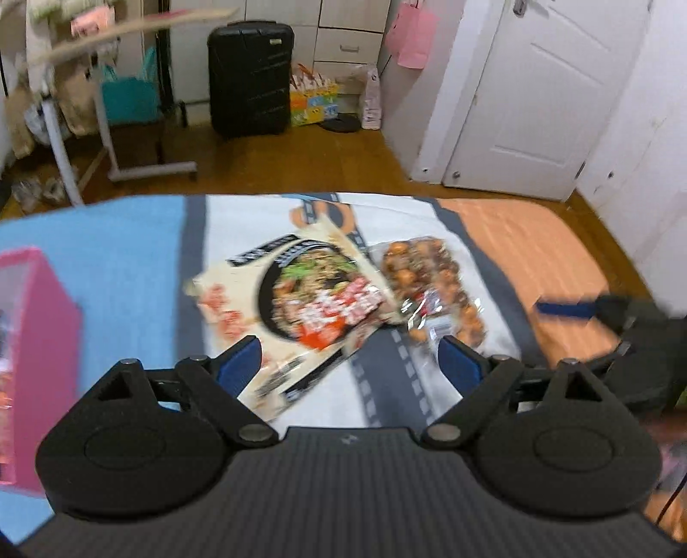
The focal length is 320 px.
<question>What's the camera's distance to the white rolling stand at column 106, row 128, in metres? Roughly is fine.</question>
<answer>0.85 metres</answer>
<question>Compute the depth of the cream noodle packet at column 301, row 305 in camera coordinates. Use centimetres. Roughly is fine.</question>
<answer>27 centimetres</answer>
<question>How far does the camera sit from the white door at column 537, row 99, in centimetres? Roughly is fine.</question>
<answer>102 centimetres</answer>
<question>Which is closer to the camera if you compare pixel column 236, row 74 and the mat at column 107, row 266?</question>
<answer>the mat at column 107, row 266</answer>
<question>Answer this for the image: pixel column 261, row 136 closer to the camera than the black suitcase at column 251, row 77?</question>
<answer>no</answer>
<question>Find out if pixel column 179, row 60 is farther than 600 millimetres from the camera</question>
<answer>yes</answer>
